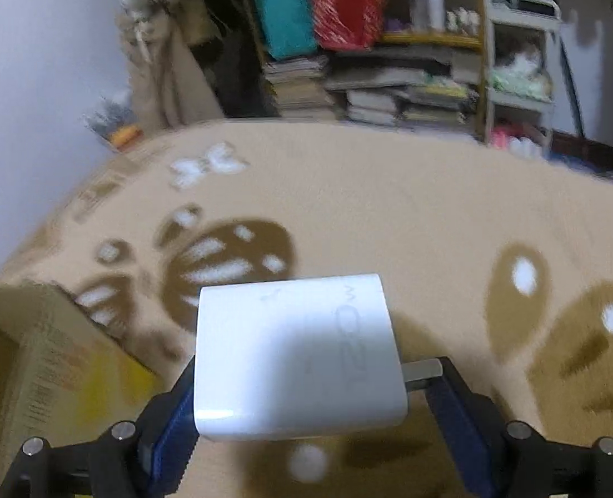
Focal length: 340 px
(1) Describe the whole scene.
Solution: A gripper with dark fingers holds a white charger over a beige patterned covering, and part of a box shows at the left edge. In the background, shelves are crowded with stacks of papers or books, bags and other items. Pale walls are visible on both sides.
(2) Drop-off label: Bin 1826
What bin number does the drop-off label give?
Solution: Bin 1826
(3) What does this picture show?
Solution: A white charger is held between two dark gripper fingers above a beige surface with a brown and white pattern, with cluttered shelves behind.
(4) In terms of distance to the camera, which is greater: the spot at pixel (x=225, y=245) or the cluttered bookshelf near (x=377, y=13)? Use a full sentence.
Solution: Between the spot at pixel (x=225, y=245) and the cluttered bookshelf near (x=377, y=13), the object deeper in the scene is the cluttered bookshelf near (x=377, y=13).
(5) Please tell me the depth of the spot at pixel (x=332, y=60) as seen from the camera. Report lengths in cm. Roughly is fine. Use a full sentence.
Solution: From the lens, the spot at pixel (x=332, y=60) is about 96cm away.
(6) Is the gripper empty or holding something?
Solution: The gripper is holding something.
(7) Find the distance between the spot at pixel (x=209, y=119) and the camera. Report lengths in cm. Roughly is fine. Use a full sentence.
Solution: The z-distance from the camera to the spot at pixel (x=209, y=119) is 109cm.
(8) The white plug charger near (x=297, y=352) closer than 4cm to the lens? Reply YES or NO.
Solution: NO
